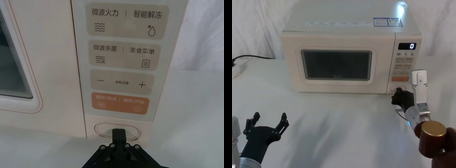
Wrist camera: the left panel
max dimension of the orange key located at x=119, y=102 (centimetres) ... 6
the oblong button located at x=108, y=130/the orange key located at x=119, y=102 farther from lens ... oblong button
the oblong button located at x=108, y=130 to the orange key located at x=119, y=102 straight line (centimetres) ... 5
